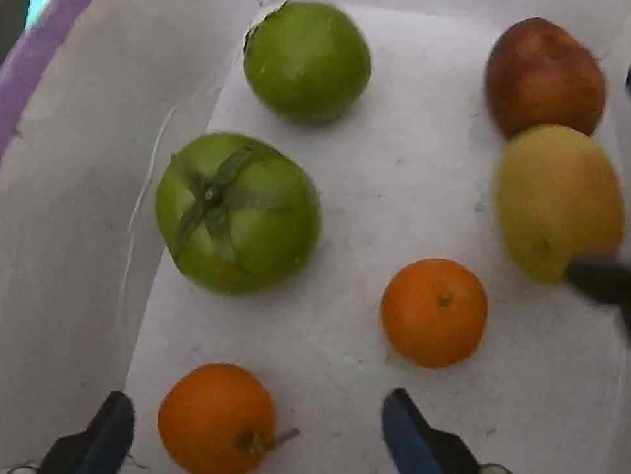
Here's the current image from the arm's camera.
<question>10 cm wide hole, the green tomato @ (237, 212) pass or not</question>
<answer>yep</answer>
